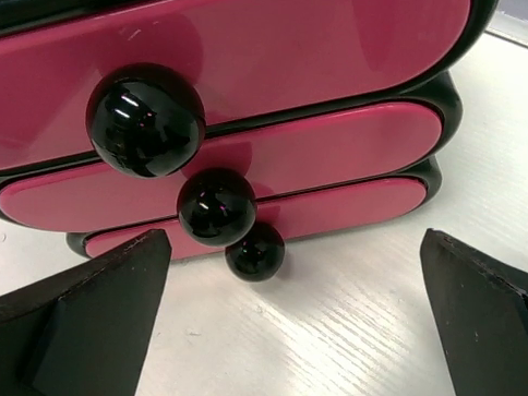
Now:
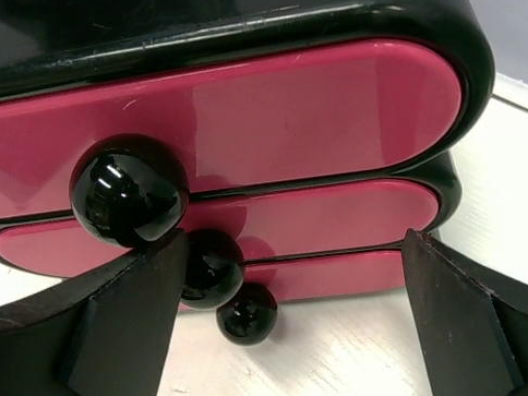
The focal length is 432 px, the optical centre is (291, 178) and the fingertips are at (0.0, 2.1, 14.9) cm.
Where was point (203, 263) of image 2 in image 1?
[215, 201]
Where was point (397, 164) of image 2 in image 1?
[403, 83]
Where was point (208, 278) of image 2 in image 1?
[220, 219]
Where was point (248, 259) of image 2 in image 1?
[259, 196]
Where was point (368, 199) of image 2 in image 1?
[373, 124]
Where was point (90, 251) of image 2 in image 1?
[95, 198]
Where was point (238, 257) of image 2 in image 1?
[250, 194]
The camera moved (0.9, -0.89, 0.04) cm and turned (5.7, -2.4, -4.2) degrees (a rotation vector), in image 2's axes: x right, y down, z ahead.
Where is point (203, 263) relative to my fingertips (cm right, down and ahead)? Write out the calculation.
Same point in image 1: (215, 201)
Lens distortion: small
Without the rotation = (215, 201) rotated by (-5.7, 2.4, 4.2) degrees = (230, 239)
Disparity in x = 230 - 203 = 27 px
Pixels from centre = 230 - 291 = -61 px
Depth = (focal length · move right - pixels from centre · move ahead) / disparity = (432 · 0.9 - (-61) · 0.04) / 27 = (388.8 - (-2.44)) / 27 = 391.24 / 27 = 14.5 cm
Right of the camera = (x - centre x) · depth / focal length = (203 - 291) · 14.5 / 432 = -3.0 cm
Down from the camera = (y - centre y) · depth / focal length = (263 - 178) · 14.5 / 432 = 2.9 cm
Offset = (right, down, depth) - fingertips = (-3.0, 2.9, 14.5) - (0.0, 2.1, 14.9) = (-3.0, 0.8, -0.4) cm
Between the fingers? maybe
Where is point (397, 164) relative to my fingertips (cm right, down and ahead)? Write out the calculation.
Same point in image 1: (403, 83)
Lens distortion: small
Without the rotation = (403, 83) rotated by (-5.7, 2.4, 4.2) degrees = (426, 135)
Disparity in x = 426 - 397 = 29 px
Pixels from centre = 426 - 291 = 135 px
Depth = (focal length · move right - pixels from centre · move ahead) / disparity = (432 · 0.9 - 135 · 0.04) / 29 = (388.8 - 5.4) / 29 = 383.4 / 29 = 13.2 cm
Right of the camera = (x - centre x) · depth / focal length = (397 - 291) · 13.2 / 432 = 3.2 cm
Down from the camera = (y - centre y) · depth / focal length = (164 - 178) · 13.2 / 432 = -0.4 cm
Offset = (right, down, depth) - fingertips = (3.2, -0.4, 13.2) - (0.0, 2.1, 14.9) = (3.2, -2.5, -1.7) cm
Between the fingers? no
